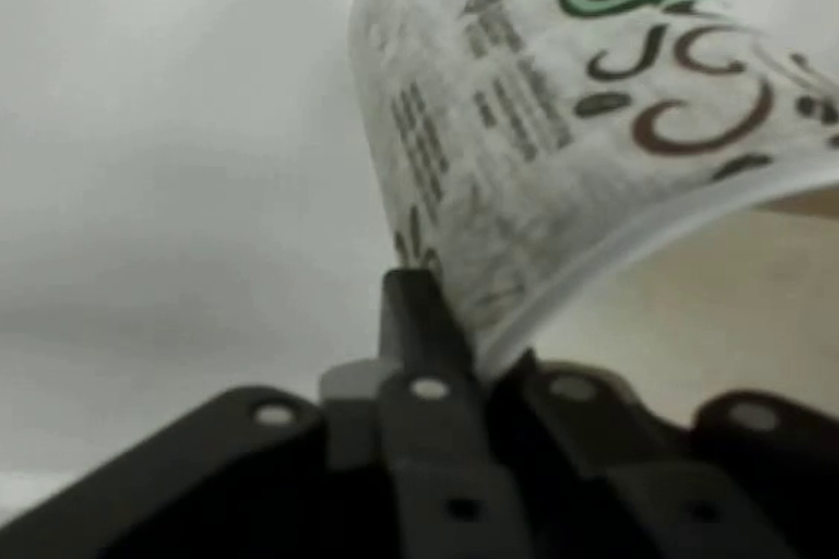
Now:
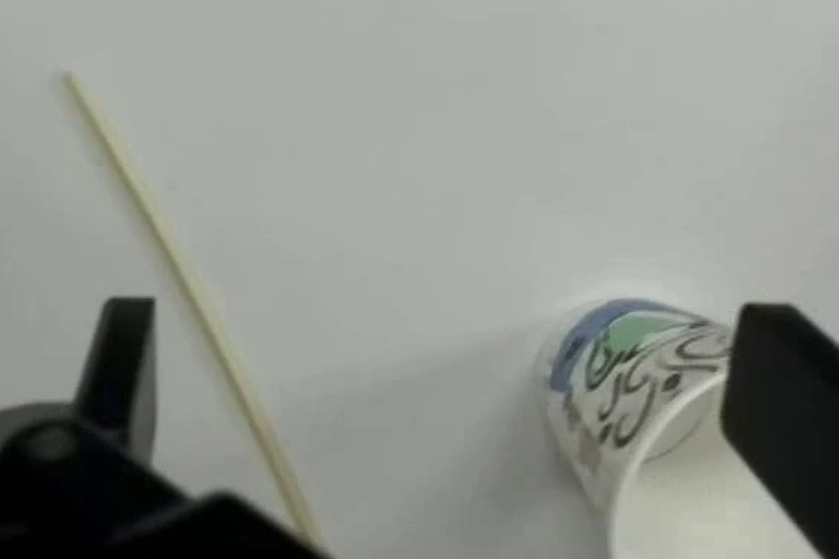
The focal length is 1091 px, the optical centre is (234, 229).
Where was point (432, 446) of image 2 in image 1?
[167, 191]
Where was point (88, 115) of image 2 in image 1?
out of view
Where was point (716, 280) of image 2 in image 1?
hidden
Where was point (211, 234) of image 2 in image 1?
out of view
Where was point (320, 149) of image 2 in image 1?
out of view
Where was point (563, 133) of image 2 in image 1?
out of view
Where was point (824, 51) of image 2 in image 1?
out of view
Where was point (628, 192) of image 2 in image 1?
out of view
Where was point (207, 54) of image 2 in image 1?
out of view
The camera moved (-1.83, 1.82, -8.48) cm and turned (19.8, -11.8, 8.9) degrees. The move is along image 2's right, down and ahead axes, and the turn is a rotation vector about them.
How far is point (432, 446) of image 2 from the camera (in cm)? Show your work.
Same point in image 1: (167, 191)
Lens distortion: small
Without the rotation = (167, 191) rotated by (-19.8, 11.8, -8.9) degrees = (422, 574)
Shift in y = 574 - 446 = 128 px
Pixels from centre = 574 - 229 = 345 px
Depth = (focal length * move down - pixels from centre * move ahead) / shift = (1091 * 1.82 - 345 * (-8.48)) / 128 = (1985.62 - (-2925.6)) / 128 = 4911.22 / 128 = 38.4 cm
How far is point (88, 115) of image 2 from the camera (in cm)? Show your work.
Same point in image 1: out of view, so can't triangulate
Estimated depth: about 36.4 cm
